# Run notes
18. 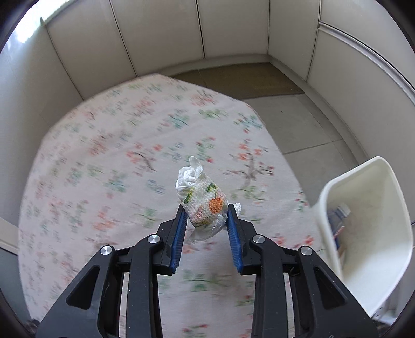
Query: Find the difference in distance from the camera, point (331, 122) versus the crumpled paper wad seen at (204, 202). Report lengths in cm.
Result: 42.3 centimetres
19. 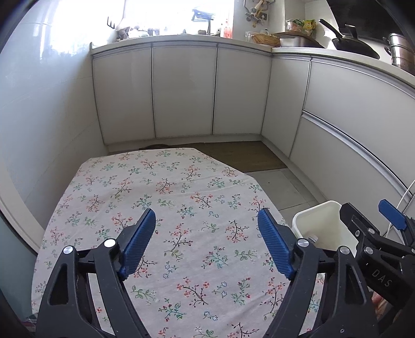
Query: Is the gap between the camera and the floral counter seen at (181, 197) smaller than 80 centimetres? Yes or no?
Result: yes
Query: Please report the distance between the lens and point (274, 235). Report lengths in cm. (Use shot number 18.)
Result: 13.7 centimetres
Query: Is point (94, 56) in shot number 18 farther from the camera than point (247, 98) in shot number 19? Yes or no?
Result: no
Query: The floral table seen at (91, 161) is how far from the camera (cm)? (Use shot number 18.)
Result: 21.3 centimetres
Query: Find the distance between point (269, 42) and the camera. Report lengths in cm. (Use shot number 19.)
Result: 81.9 centimetres
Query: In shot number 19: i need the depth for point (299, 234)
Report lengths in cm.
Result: 28.9 centimetres
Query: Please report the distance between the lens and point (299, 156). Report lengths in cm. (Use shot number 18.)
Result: 47.1 centimetres
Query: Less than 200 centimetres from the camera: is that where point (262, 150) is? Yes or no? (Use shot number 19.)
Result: yes
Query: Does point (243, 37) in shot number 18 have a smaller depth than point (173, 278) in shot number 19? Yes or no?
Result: no
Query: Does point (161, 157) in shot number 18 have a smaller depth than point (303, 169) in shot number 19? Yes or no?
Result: yes
